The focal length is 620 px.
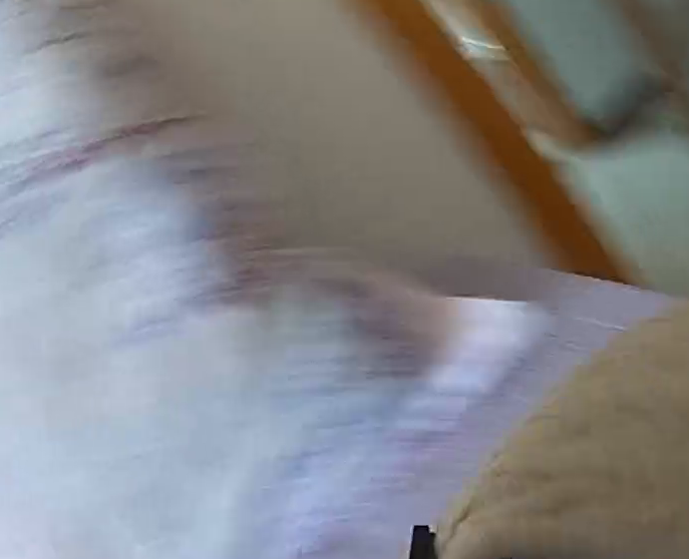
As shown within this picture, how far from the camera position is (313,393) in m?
0.254

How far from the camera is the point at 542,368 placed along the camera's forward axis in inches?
11.37

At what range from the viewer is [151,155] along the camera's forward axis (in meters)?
0.259

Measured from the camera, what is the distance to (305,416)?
0.832ft

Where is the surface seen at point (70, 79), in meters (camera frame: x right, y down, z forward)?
(-0.135, -0.101, 0.268)

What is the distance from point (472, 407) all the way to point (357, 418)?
6.0 cm

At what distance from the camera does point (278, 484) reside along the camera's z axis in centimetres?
25.2

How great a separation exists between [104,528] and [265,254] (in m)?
0.136

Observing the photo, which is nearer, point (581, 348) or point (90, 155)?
point (90, 155)

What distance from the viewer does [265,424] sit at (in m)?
0.249

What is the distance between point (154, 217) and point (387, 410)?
0.426 feet

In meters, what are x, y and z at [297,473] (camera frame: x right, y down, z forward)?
(-0.022, 0.082, 0.254)

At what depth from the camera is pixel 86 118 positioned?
25.9cm

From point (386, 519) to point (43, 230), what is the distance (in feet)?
0.663

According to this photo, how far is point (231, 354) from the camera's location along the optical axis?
0.246 metres

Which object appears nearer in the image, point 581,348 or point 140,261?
point 140,261

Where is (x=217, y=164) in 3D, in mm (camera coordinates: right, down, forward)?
(-58, -53, 272)

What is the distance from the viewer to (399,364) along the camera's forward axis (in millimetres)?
270

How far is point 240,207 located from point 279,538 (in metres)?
0.146

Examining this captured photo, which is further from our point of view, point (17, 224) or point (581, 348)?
point (581, 348)

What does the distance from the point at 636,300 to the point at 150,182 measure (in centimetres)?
23.8
